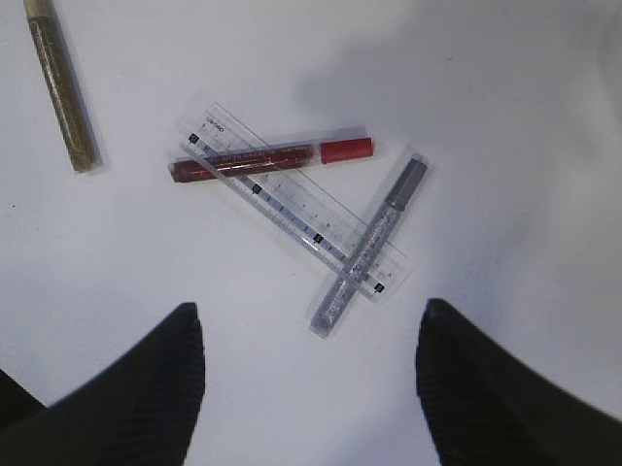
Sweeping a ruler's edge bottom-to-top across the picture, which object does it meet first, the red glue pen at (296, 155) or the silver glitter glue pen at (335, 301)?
the silver glitter glue pen

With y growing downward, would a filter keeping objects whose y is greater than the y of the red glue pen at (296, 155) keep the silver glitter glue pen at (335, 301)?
yes

